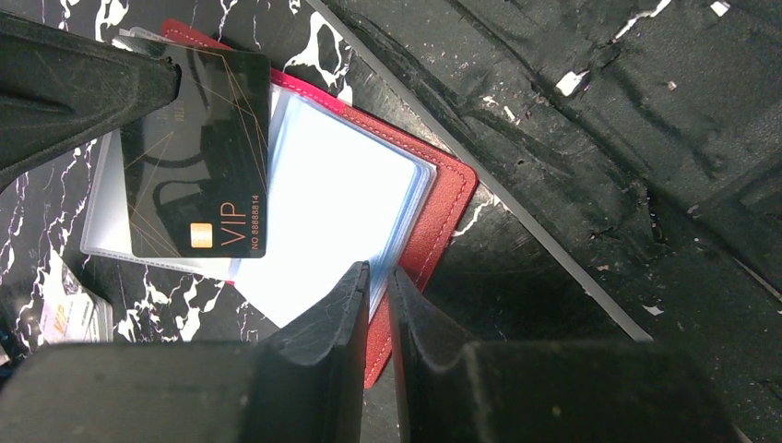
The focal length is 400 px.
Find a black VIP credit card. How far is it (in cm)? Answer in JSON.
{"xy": [194, 147], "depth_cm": 15.8}
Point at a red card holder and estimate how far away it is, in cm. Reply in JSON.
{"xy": [455, 185], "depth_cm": 13.7}
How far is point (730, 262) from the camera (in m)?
0.120
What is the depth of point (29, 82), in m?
0.127
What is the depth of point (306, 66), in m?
0.161
